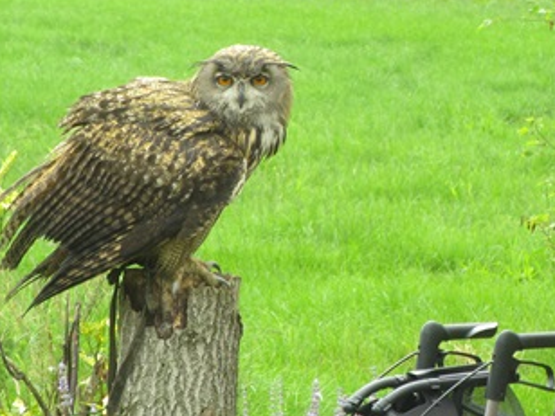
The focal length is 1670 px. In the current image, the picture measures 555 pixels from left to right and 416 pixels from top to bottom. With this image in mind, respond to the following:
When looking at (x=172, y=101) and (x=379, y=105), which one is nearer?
(x=172, y=101)

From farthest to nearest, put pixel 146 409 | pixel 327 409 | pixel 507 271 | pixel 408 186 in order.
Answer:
1. pixel 408 186
2. pixel 507 271
3. pixel 327 409
4. pixel 146 409

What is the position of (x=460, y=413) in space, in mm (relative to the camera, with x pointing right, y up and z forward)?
(475, -534, 4345)

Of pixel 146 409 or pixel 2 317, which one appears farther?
pixel 2 317

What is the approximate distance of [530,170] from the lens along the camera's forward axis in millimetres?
11590

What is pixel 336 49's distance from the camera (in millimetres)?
17353

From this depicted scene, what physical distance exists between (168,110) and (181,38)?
14134 mm

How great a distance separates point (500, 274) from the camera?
8674mm

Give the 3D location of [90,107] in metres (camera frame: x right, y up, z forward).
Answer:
(-0.43, 0.23, 3.85)

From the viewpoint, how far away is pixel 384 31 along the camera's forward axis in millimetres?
18837

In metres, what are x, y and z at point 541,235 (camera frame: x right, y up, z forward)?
(1.48, -0.15, 9.30)

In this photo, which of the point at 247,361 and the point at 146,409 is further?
the point at 247,361

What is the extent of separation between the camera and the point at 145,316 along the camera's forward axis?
360 cm

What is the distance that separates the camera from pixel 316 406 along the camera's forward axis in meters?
4.03

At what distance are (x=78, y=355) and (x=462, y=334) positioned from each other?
1203 mm

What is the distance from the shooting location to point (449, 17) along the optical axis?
20.4m

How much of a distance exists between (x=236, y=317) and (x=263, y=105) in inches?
18.6

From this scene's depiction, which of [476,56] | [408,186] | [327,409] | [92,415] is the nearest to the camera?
[92,415]

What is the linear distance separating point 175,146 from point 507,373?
3.35 ft

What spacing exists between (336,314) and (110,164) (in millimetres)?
4191

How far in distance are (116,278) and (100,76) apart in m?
11.5

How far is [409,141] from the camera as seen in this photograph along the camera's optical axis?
1244 cm

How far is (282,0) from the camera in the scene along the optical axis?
22172 mm
